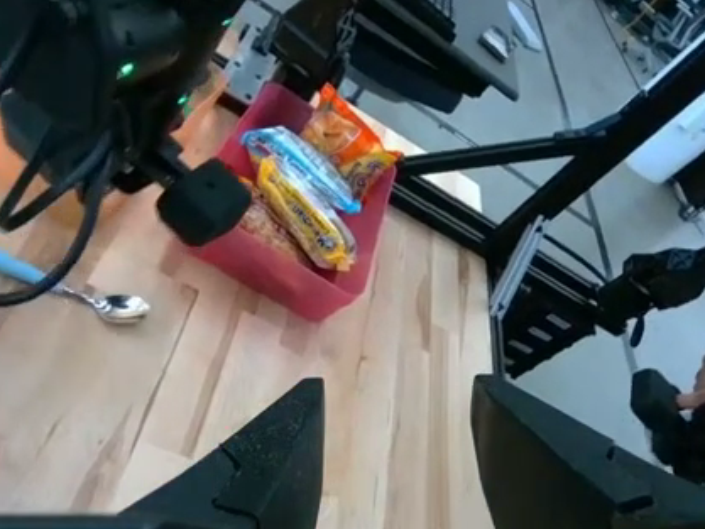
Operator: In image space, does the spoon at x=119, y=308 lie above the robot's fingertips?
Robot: yes
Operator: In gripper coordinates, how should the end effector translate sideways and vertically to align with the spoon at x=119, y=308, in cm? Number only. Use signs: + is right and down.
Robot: [-20.4, 10.4]
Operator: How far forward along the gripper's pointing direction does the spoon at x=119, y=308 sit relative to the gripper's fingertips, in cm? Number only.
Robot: 32.8
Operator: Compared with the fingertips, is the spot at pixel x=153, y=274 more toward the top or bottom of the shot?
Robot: top
